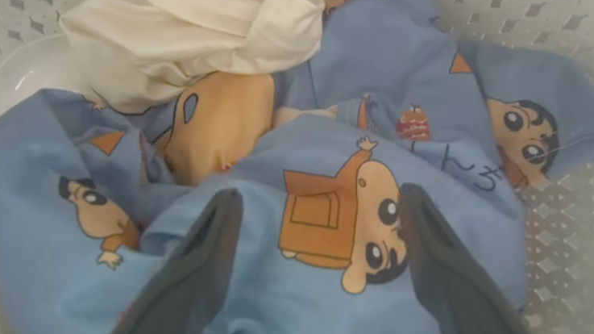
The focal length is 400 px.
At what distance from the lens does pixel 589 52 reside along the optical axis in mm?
130

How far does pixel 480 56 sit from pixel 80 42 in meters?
0.162

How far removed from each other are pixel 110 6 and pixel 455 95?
13.6cm

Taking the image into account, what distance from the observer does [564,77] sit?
131 mm

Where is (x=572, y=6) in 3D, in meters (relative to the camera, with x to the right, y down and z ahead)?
(0.098, -0.057, 0.127)

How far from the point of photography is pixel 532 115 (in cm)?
13.8

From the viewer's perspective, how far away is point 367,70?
16.1 centimetres

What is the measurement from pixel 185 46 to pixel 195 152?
0.042 m

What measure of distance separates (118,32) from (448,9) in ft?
0.447

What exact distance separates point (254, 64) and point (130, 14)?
5.0 centimetres

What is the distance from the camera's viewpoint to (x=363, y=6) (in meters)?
0.158

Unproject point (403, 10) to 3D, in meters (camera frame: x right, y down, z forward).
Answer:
(0.044, -0.065, 0.157)

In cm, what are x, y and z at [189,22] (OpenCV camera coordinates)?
(-4.1, -5.5, 15.1)

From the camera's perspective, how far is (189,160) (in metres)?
0.167

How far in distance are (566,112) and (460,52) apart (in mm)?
49

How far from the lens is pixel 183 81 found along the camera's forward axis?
0.168 m

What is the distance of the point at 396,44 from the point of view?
157 millimetres

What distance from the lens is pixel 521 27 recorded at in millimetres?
147
